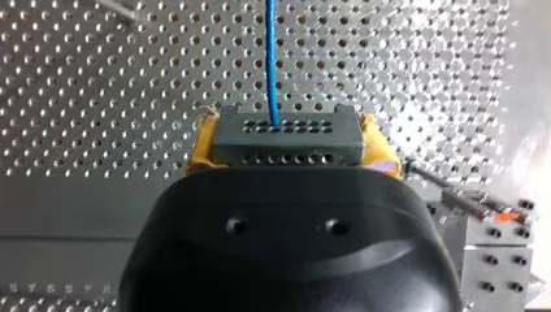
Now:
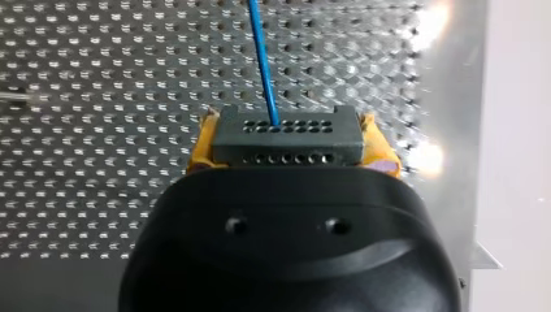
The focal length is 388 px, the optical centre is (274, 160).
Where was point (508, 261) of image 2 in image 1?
out of view
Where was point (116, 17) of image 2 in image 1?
out of view
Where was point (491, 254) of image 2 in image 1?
out of view
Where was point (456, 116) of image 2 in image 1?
[539, 51]
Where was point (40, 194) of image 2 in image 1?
[143, 115]
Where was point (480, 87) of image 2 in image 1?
out of view
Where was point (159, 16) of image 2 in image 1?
out of view
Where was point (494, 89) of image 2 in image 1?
out of view
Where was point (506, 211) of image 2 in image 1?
out of view
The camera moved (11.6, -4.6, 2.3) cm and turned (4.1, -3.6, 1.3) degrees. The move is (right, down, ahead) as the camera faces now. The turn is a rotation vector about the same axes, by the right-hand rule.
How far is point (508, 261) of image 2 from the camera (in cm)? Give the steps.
In image 1: out of view, so can't triangulate
Estimated depth: about 36.9 cm
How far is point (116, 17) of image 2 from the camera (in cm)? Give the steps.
In image 1: out of view, so can't triangulate
Estimated depth: about 35.0 cm
